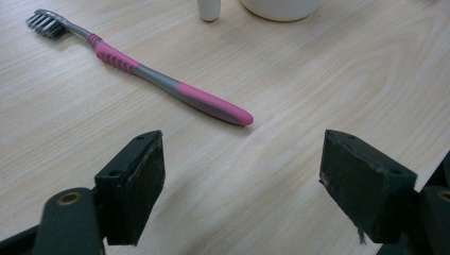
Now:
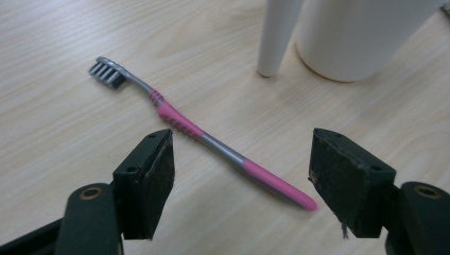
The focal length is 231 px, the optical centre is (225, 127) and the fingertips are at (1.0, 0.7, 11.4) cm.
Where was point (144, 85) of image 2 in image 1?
[83, 31]
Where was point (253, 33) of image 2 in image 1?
out of view
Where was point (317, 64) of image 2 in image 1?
[257, 5]
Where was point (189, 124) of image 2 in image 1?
[124, 57]
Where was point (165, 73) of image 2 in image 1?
[108, 25]
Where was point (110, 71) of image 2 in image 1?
[48, 20]
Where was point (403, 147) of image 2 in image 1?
[343, 70]
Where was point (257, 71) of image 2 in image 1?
[200, 18]
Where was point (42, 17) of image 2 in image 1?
out of view
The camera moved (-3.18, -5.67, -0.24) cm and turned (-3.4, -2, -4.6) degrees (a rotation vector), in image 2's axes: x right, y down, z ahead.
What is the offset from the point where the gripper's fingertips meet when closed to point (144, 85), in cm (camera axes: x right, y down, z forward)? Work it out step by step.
Match in image 1: (83, 31)
Lens distortion: small
With the camera's turn undone = (83, 31) rotated by (3.4, 2, 4.6) degrees = (99, 6)
Parallax in y = 6 − 85 = -79 px
Pixels from centre = 6 − 127 = -121 px
Depth = (focal length × move down − pixels from centre × move ahead) ÷ parallax = (231 × (-5.67) − (-121) × (-0.24)) ÷ (-79) = (-1309.77 − 29.04) ÷ (-79) = -1338.81 ÷ (-79) = 16.9 cm
Right of the camera = (x − centre x) × depth ÷ focal length = (144 − 225) × 16.9 ÷ 231 = -5.9 cm
Down from the camera = (y − centre y) × depth ÷ focal length = (85 − 127) × 16.9 ÷ 231 = -3.1 cm
From the fingertips = (right, down, depth) − fingertips = (-5.9, -3.1, 16.9) − (1.0, 0.7, 11.4) = (-6.9, -3.8, 5.5) cm
Between the fingers? no
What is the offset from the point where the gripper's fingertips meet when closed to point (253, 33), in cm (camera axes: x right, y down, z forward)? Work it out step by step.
Match in image 1: out of view, so can't triangulate
Depth by eye ≈ 20.7 cm
Right of the camera = (x − centre x) × depth ÷ focal length = (253 − 225) × 20.7 ÷ 231 = 2.5 cm
Down from the camera = (y − centre y) × depth ÷ focal length = (33 − 127) × 20.7 ÷ 231 = -8.4 cm
From the fingertips = (right, down, depth) − fingertips = (2.5, -8.4, 20.7) − (1.0, 0.7, 11.4) = (1.5, -9.1, 9.3) cm
Between the fingers? no
